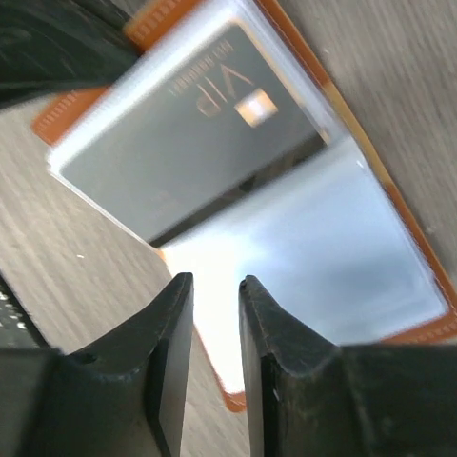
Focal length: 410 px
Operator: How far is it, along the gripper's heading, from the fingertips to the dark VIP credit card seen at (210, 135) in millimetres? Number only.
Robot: 33
